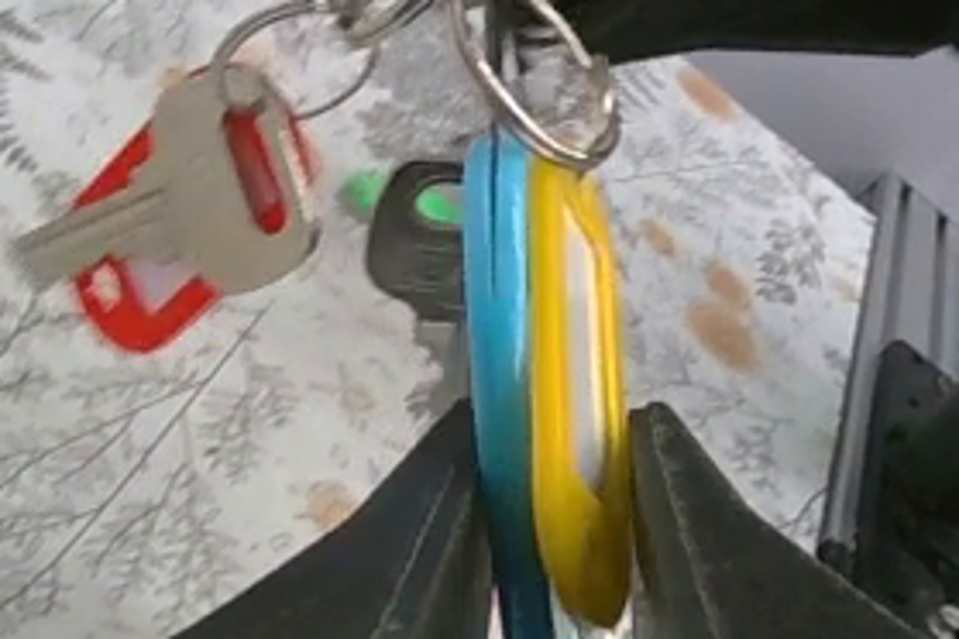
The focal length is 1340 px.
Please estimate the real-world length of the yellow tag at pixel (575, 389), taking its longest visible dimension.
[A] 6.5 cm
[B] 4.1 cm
B
